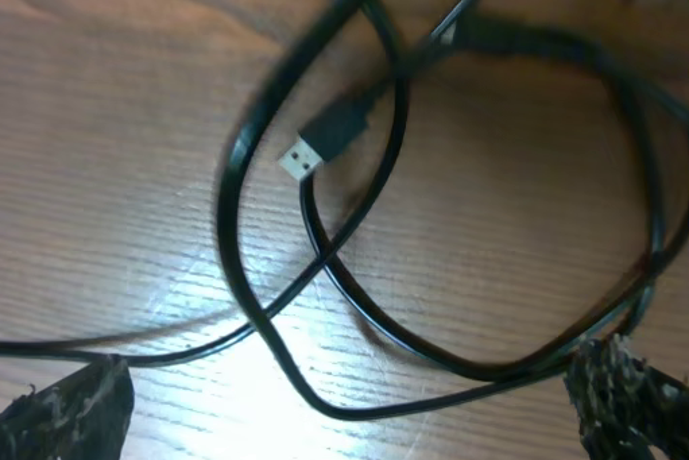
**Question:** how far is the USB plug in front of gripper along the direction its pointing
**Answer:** Approximately 8.7 centimeters.

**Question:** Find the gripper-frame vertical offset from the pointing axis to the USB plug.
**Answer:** Up: 3.4 centimeters.

